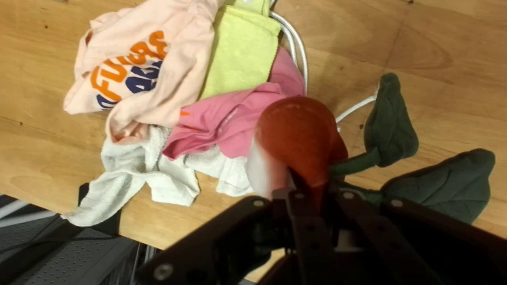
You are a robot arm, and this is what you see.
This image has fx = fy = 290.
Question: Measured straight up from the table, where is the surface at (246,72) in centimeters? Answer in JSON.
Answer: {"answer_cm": 5.5}

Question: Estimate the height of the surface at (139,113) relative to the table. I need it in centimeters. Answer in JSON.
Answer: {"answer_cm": 8.6}

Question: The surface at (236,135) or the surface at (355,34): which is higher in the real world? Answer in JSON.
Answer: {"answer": "surface at (236,135)"}

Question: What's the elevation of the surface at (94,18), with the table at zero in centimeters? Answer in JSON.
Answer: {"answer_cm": 0.0}

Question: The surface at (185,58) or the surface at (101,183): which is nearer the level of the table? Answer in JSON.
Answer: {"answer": "surface at (101,183)"}

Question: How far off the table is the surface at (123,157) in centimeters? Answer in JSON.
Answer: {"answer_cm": 2.7}

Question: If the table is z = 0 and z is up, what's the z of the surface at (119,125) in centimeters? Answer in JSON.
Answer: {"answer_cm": 8.6}

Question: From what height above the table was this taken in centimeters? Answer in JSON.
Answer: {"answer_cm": 39.7}

